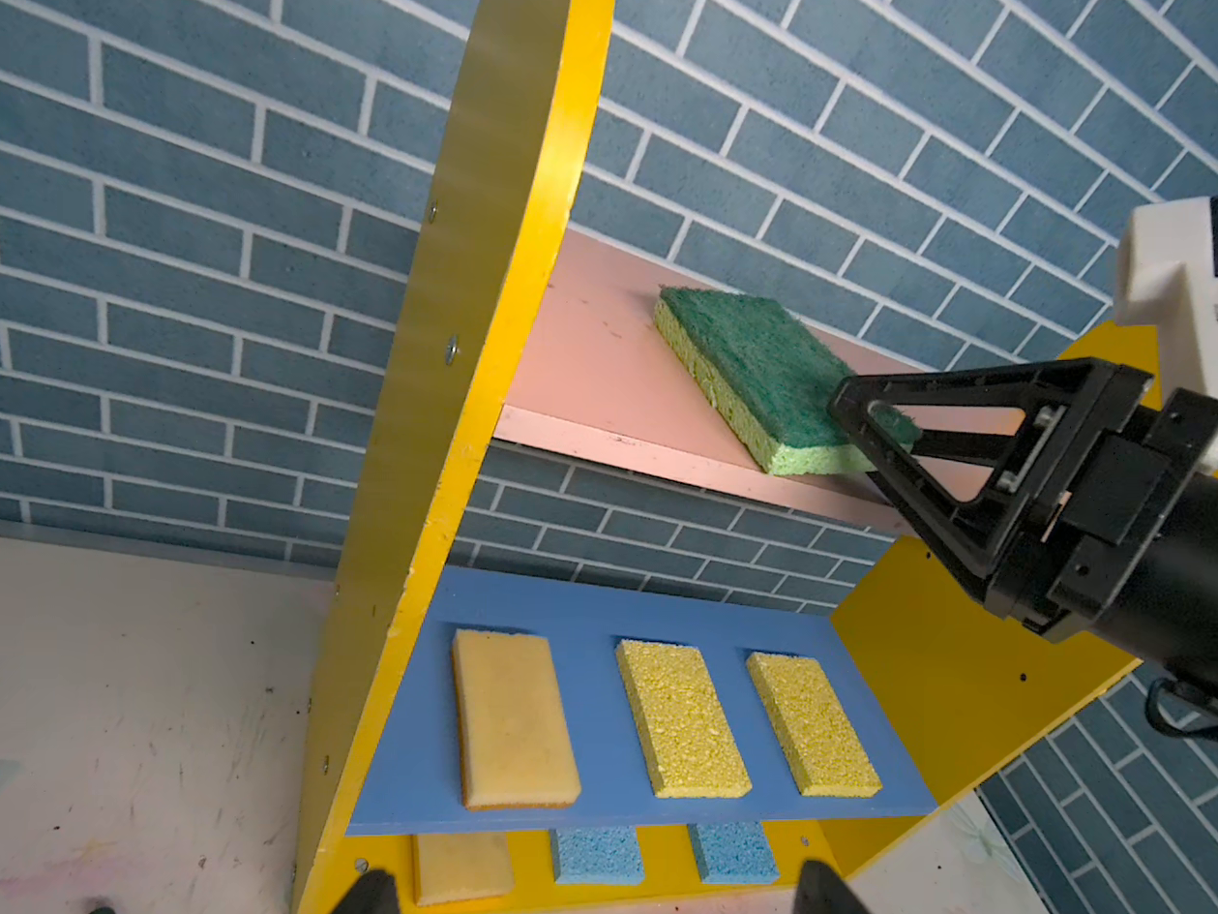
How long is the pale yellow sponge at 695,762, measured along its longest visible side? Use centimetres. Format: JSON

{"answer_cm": 11.7}

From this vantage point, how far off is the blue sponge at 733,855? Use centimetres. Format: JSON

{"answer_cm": 59.1}

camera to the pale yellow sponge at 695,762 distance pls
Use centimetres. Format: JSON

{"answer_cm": 47.1}

